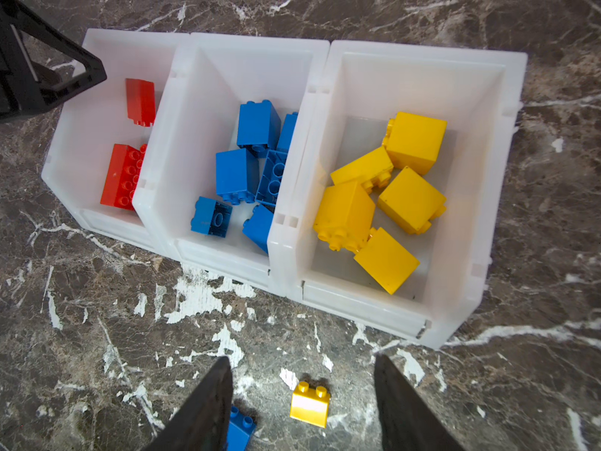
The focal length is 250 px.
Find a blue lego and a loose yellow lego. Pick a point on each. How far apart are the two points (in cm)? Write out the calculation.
Blue lego: at (242, 427), depth ≈ 22.7 cm
Loose yellow lego: at (309, 404), depth ≈ 21.4 cm
Offset in the image plane ≈ 6.7 cm
Depth offset = 22.7 - 21.4 = 1.3 cm
Distance = sqrt(offset in the image plane^2 + depth offset^2) = sqrt(6.7^2 + 1.3^2) = 6.8 cm
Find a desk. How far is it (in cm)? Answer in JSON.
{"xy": [59, 351], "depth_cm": 30.2}
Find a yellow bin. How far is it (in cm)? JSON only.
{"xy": [426, 49], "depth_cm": 16.2}
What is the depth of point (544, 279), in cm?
19.8
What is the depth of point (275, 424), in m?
0.23
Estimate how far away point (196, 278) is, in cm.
27.1
